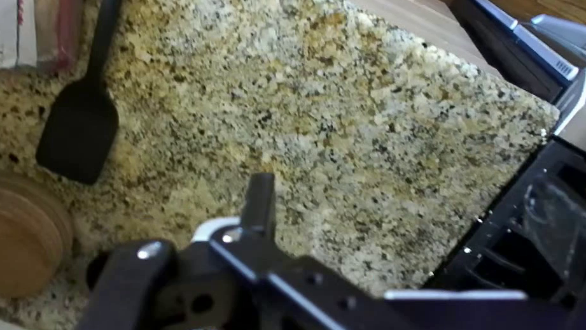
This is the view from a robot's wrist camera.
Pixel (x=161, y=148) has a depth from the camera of 682 mm.
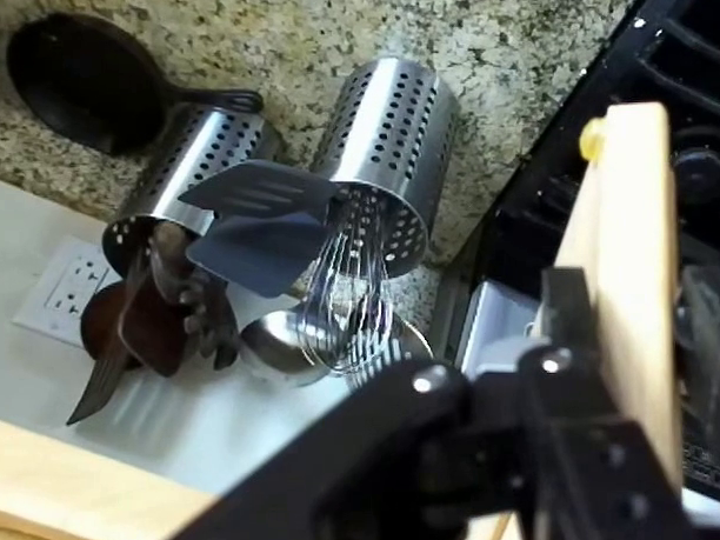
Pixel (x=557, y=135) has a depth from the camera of 823 mm.
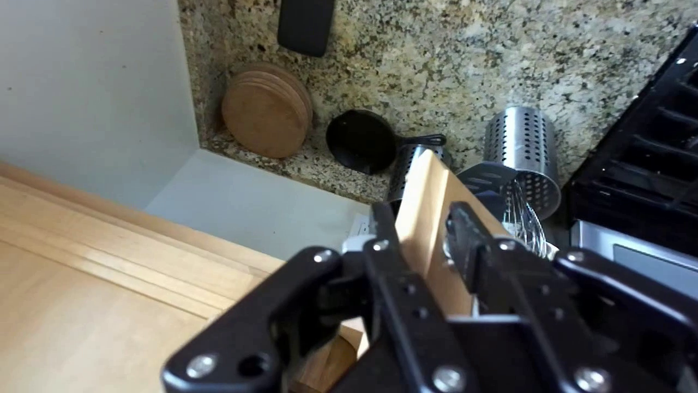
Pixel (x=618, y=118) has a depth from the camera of 685 mm.
